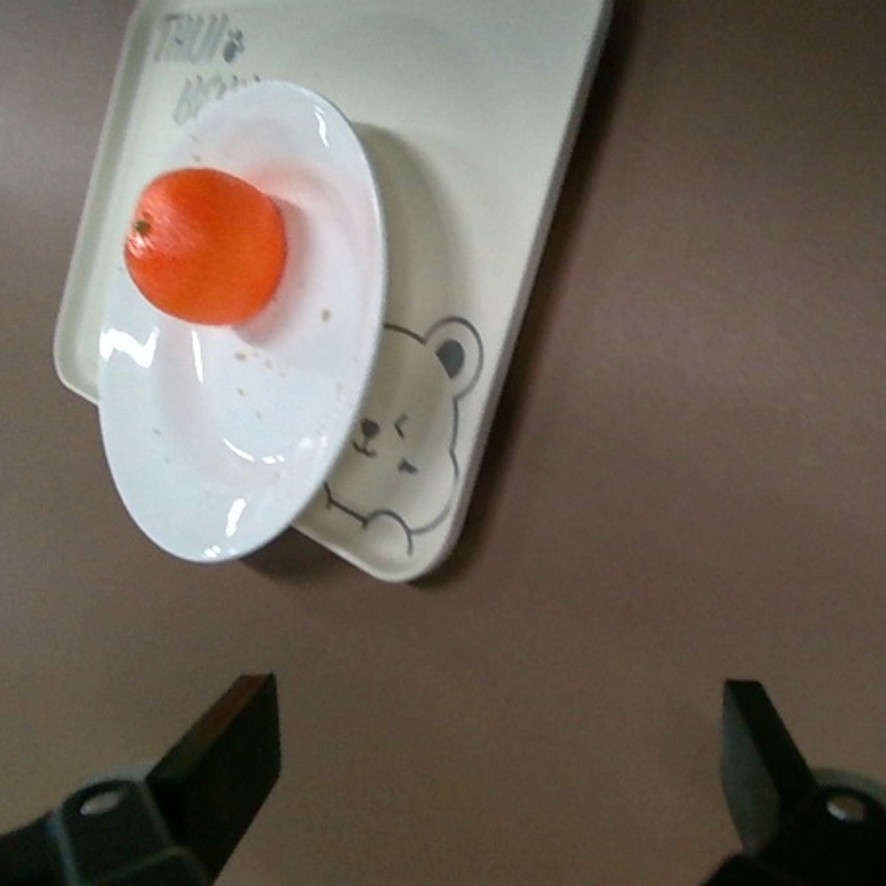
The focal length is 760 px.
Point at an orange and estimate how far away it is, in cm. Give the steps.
Position in the image: (203, 248)
Endpoints: (183, 318), (230, 176)
Apparent span = √((230 - 183)² + (318 - 176)²) = 150 px
Real span ≈ 7.0 cm
Distance = focal length · real span / apparent span = 760 · 7.0 / 150 = 35.5 cm
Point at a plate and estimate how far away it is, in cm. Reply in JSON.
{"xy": [248, 448], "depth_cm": 38.5}
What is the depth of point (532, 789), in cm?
27.4
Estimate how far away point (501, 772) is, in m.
0.282
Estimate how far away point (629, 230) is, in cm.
27.2
